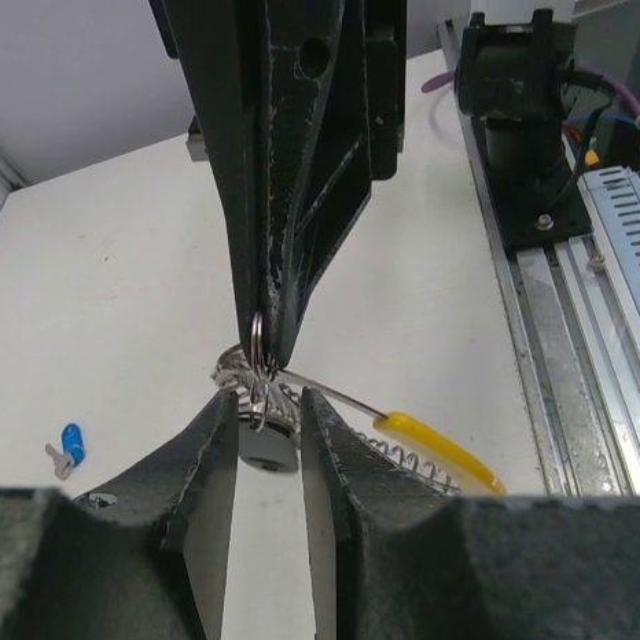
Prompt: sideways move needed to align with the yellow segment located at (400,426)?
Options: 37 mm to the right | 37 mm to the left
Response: 37 mm to the right

